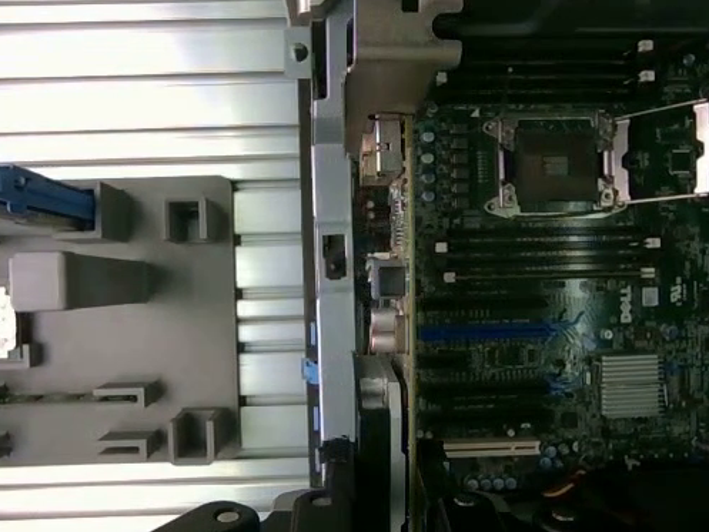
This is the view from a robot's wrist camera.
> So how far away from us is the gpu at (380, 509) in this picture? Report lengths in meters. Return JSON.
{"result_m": 0.136}
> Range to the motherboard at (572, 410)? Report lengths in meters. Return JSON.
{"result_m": 0.398}
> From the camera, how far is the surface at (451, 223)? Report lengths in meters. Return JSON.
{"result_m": 0.398}
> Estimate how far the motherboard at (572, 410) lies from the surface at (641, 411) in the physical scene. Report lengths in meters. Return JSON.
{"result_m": 0.048}
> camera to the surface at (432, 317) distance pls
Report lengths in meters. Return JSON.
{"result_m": 0.396}
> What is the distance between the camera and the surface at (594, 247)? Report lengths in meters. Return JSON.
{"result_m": 0.399}
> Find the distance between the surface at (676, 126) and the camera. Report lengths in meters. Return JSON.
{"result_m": 0.404}
